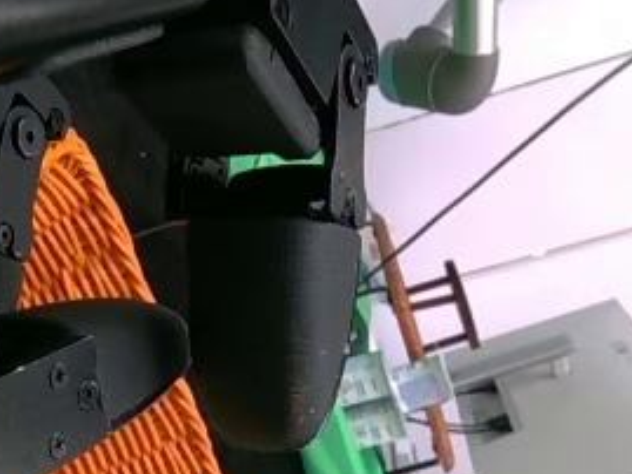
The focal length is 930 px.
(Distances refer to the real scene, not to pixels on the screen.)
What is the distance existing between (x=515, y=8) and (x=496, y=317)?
702 mm

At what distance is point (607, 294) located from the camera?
2164mm

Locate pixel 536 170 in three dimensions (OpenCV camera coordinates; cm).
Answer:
(47.7, -14.6, 205.6)

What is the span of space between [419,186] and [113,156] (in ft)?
4.389

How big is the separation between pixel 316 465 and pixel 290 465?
0.095 feet

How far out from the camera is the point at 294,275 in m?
0.150

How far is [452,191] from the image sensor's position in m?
2.145

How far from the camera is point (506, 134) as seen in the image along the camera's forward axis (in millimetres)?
2091

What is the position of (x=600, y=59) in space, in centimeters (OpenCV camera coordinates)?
(60.7, -38.1, 203.2)

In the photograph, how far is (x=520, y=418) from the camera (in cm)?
149.0

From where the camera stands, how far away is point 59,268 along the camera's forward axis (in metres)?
0.417

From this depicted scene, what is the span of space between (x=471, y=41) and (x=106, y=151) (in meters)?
0.768

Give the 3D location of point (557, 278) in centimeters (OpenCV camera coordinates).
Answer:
(54.3, 9.3, 213.4)

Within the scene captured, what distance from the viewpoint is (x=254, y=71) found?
135 mm

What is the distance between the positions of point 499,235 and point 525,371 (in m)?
0.562

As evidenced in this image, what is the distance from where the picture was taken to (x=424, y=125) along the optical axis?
2081mm

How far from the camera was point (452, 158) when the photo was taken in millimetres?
2113
